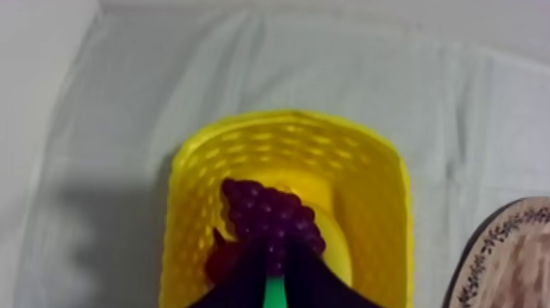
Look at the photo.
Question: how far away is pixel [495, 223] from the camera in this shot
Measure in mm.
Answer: 363 mm.

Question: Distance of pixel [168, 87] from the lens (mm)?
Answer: 437 mm.

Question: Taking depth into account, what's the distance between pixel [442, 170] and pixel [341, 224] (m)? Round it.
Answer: 0.16 m.

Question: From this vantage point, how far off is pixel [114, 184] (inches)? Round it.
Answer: 15 in.

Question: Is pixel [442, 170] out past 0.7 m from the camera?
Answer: No.

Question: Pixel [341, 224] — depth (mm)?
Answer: 355 mm.

